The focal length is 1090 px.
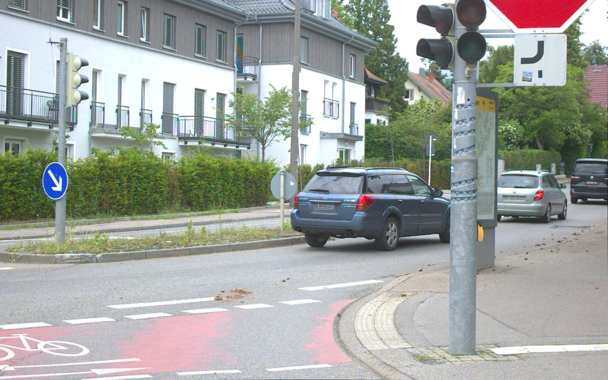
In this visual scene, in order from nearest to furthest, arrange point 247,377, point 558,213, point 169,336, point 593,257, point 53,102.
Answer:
point 247,377 < point 169,336 < point 593,257 < point 558,213 < point 53,102

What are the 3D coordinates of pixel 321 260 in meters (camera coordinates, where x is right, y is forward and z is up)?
(0.32, 18.02, -1.23)

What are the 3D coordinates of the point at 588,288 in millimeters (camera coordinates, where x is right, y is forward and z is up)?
(3543, 13434, -1258)

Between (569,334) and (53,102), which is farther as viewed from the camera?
(53,102)

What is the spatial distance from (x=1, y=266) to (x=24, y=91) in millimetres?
23107

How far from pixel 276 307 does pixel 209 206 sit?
81.4 ft

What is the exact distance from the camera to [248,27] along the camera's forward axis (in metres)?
60.1

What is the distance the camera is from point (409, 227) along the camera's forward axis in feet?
65.8

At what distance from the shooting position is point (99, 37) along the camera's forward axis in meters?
42.5

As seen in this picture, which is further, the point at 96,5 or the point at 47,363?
the point at 96,5

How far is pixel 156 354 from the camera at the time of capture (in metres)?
9.11

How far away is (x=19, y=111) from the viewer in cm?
3834

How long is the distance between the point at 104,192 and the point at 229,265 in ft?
54.0

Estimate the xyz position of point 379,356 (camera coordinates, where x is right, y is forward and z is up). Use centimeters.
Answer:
(65, 908, -142)

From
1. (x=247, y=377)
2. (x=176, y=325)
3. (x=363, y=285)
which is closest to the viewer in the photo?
(x=247, y=377)

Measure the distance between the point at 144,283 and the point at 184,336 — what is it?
4300 millimetres

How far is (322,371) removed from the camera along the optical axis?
842cm

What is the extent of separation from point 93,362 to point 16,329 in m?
1.93

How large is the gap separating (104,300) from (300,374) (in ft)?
15.5

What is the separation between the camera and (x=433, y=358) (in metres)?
9.03

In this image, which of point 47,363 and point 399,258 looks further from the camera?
point 399,258

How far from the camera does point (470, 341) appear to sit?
28.8 feet

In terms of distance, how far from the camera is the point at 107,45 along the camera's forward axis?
1691 inches
